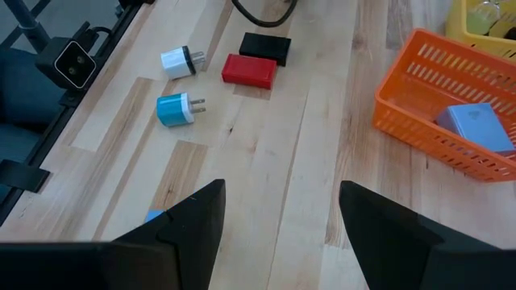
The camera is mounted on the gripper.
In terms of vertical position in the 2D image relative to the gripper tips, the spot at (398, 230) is further down.
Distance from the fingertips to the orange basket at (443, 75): 295 mm.
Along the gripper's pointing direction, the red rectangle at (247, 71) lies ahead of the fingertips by 234 mm.
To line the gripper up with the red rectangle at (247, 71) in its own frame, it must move 30 mm up.
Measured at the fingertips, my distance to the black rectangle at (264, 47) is 269 mm.
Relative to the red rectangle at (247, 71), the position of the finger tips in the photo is lower.
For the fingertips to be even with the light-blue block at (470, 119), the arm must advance 161 mm.
